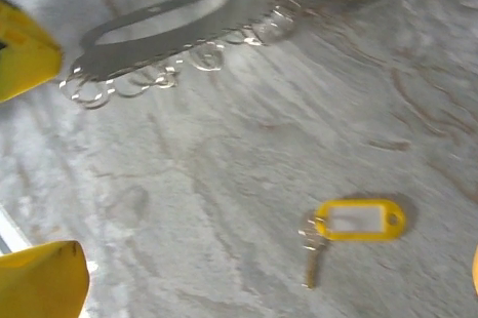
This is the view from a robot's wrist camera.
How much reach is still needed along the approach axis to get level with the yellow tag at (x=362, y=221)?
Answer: Around 0.103 meters.
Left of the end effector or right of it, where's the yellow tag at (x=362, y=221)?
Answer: Right.
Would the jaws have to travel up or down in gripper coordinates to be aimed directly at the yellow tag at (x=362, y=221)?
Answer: Down.
